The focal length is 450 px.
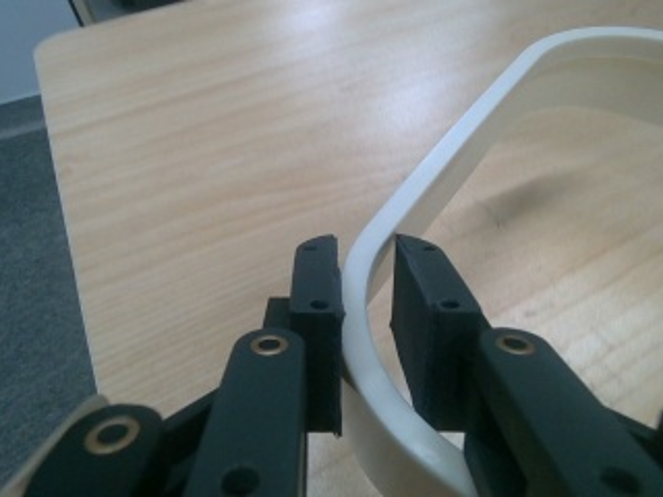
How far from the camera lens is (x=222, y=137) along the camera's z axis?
0.239 m

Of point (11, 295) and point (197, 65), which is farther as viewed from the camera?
point (11, 295)

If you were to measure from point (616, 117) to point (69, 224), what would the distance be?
10.93 inches

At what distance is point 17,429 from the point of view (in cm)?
74.2

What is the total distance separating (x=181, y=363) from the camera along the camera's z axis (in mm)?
157

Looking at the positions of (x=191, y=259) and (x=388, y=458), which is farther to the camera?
(x=191, y=259)

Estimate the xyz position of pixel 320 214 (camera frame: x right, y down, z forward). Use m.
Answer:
(-0.005, -0.015, 0.201)

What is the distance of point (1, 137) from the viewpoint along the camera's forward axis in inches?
49.13

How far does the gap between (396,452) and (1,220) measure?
1259 mm

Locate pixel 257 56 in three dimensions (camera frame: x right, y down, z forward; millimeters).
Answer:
(-48, -125, 291)

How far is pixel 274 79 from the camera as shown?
0.897ft

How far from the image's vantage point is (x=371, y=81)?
0.878ft

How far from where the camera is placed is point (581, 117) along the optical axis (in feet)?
0.785

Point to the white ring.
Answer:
(458, 177)

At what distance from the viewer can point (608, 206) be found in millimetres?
198

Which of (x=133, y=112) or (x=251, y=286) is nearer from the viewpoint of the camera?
(x=251, y=286)

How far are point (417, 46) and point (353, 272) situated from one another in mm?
244

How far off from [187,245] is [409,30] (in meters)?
0.221
